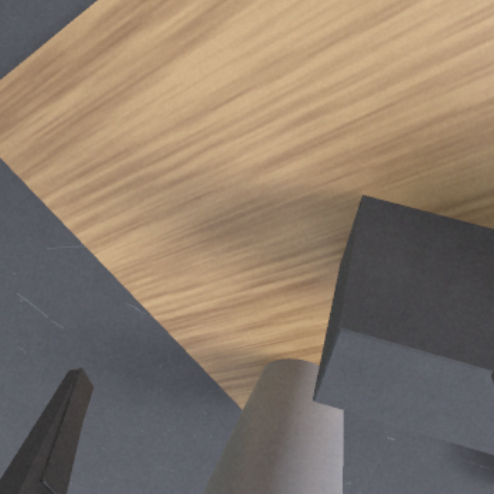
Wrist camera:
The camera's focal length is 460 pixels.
<question>gripper has to go right for the box @ (456, 327)?</question>
<answer>yes</answer>
<question>what's the forward distance to the cup @ (282, 438) from the fingertips along the gripper's axis
Use centimetres. Number only.</question>
<answer>4.7</answer>
<question>Sideways move to line up with the cup @ (282, 438), please. Use centimetres.</question>
<answer>left by 0.3</answer>
